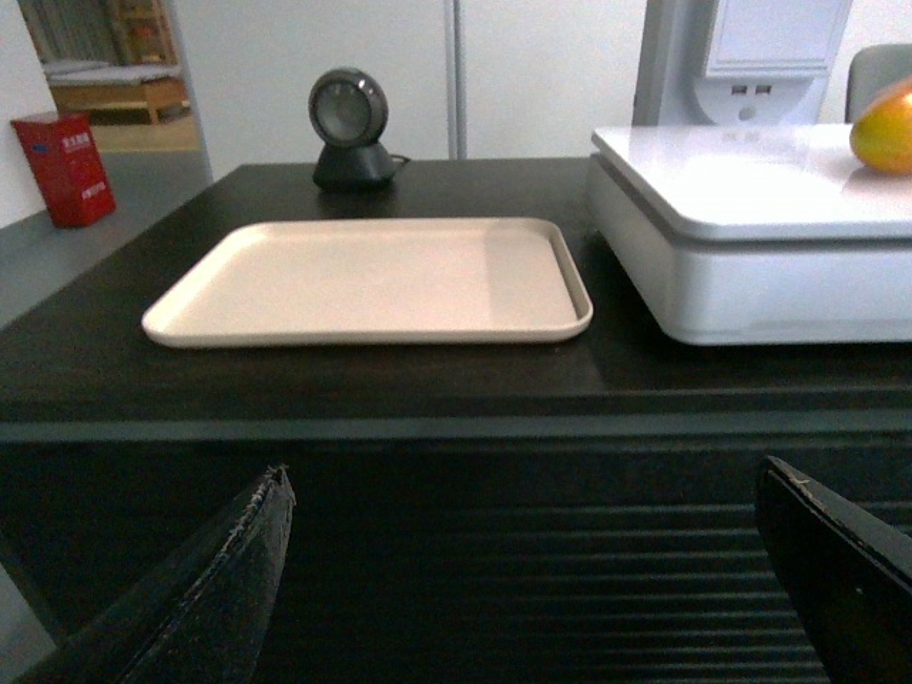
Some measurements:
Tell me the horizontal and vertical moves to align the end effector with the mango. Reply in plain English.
That's 25.3 cm right and 0.8 cm up.
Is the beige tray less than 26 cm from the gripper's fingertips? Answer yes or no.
no
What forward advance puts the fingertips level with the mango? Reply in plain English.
30.4 cm or so.
